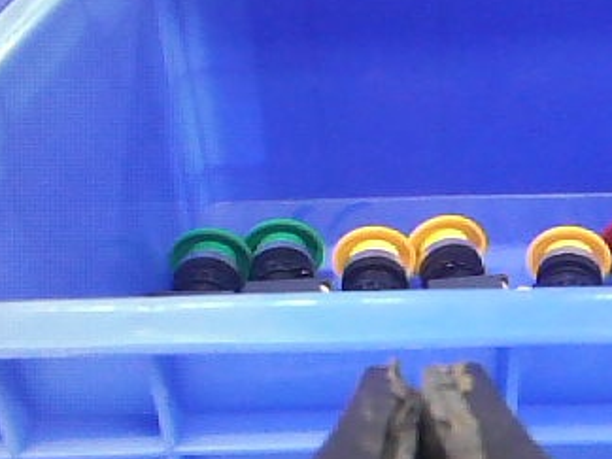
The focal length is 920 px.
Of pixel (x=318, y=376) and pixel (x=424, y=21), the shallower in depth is pixel (x=318, y=376).
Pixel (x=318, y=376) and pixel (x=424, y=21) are 30.4 cm apart.
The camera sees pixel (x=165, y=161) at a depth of 43.8 cm.
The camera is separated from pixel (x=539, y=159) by 47.8 cm.
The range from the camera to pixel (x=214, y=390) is 17.5 cm.
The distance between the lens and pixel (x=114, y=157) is 37.2 cm.
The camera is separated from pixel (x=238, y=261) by 41.4 cm.
